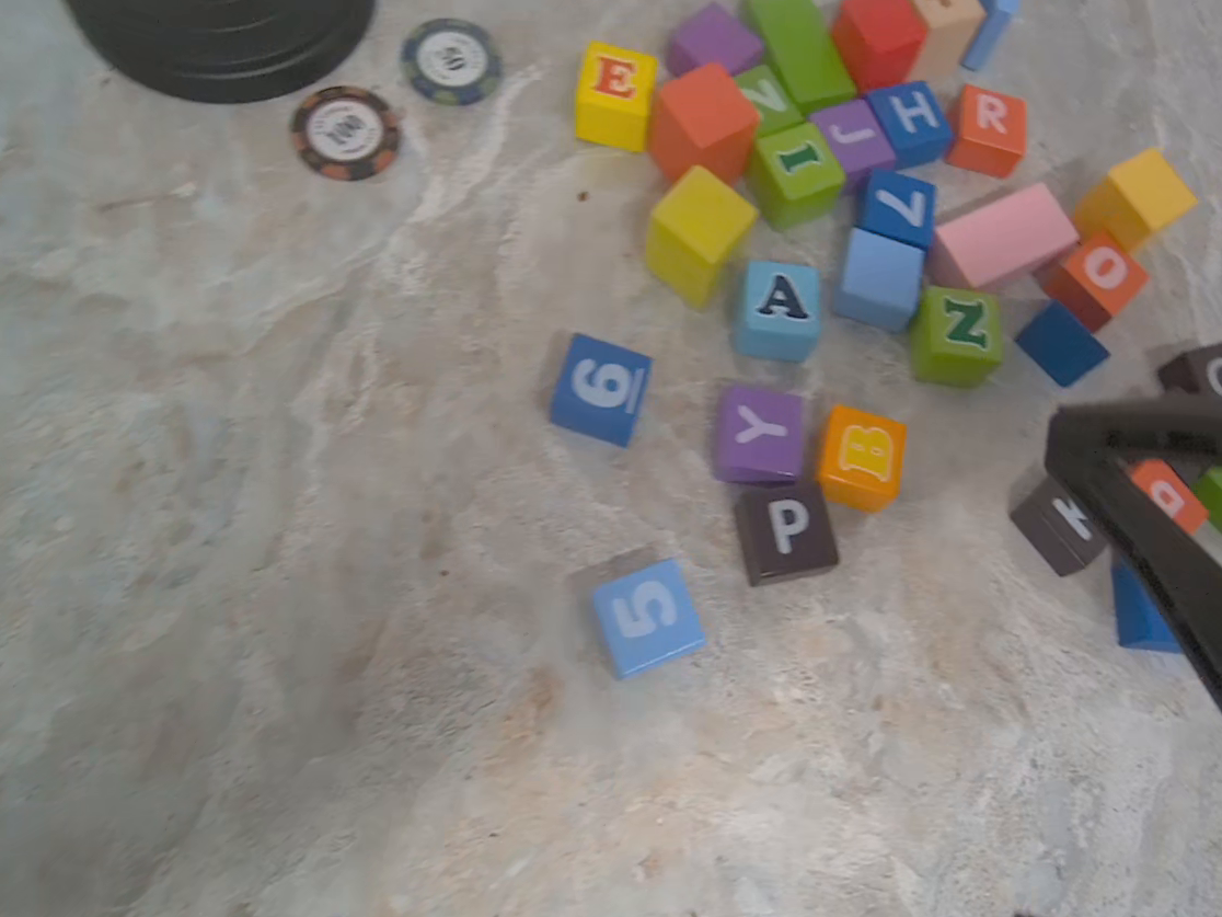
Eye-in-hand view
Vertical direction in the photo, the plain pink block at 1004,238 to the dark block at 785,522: down.
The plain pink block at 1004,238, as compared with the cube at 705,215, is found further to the right in the image.
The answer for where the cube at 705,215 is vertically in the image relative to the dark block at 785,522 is up.
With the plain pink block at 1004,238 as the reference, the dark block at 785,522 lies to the left in the picture.
